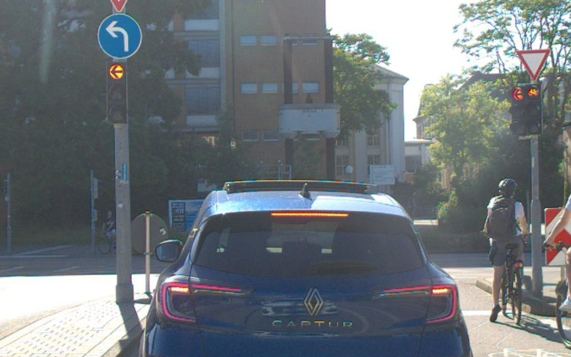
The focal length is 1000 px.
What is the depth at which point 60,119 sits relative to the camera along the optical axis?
52.9 m

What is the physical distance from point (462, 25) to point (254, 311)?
67.0 m

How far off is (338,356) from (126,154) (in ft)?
166

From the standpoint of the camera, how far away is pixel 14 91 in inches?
2032

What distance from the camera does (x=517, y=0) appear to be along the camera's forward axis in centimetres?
6909

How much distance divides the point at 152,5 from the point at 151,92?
4.44 meters

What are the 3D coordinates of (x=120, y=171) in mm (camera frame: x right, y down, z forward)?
(-8679, -364, 52792)

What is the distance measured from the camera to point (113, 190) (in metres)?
53.1

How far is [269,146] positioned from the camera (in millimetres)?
79648

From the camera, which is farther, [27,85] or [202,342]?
[27,85]

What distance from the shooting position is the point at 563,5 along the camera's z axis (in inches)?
2672

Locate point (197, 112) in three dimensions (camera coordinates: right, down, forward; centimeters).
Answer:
(-694, -503, 7973)

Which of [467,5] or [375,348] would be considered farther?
[467,5]

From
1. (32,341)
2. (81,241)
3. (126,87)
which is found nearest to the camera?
(32,341)

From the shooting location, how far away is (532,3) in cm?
6572

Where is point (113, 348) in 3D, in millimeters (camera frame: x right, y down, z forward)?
(-1627, 1538, 9502)

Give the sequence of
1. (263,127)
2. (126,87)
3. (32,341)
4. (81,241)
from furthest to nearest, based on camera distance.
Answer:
(263,127)
(126,87)
(81,241)
(32,341)

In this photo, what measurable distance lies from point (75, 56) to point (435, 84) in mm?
35692

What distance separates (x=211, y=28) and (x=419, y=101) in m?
17.4

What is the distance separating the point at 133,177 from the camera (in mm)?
53567

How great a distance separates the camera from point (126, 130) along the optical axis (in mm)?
52548

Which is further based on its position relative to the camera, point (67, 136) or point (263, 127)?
point (263, 127)

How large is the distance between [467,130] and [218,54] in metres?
20.5
